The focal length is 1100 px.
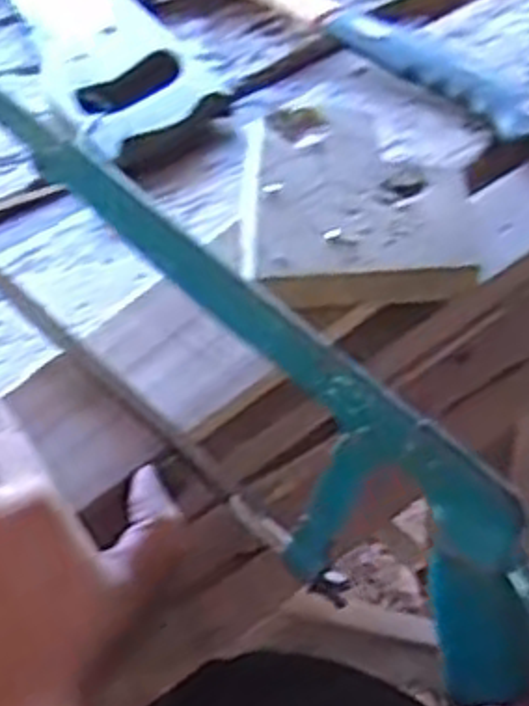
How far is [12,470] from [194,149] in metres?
0.325

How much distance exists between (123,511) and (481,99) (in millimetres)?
331

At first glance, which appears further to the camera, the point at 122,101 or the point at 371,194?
the point at 122,101

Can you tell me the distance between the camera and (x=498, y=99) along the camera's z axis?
62.7cm

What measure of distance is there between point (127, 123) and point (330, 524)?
30.9cm

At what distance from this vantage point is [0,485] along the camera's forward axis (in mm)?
420

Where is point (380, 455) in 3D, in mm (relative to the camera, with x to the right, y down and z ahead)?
(42, 37, 401)

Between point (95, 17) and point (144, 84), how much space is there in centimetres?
8.3

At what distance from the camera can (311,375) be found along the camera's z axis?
405 mm

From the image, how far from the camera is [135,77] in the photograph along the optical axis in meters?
0.668

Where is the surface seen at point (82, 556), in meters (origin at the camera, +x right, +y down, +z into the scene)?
(-0.071, 0.079, 0.423)

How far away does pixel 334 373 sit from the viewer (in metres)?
0.401

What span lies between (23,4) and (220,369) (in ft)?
1.254

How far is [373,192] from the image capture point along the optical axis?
53.5cm

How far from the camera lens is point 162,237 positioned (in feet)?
1.402

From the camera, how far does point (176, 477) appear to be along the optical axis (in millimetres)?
474

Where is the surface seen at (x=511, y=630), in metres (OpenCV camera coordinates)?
(0.087, 0.099, 0.394)

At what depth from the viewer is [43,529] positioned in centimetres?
40.7

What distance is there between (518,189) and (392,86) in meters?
0.117
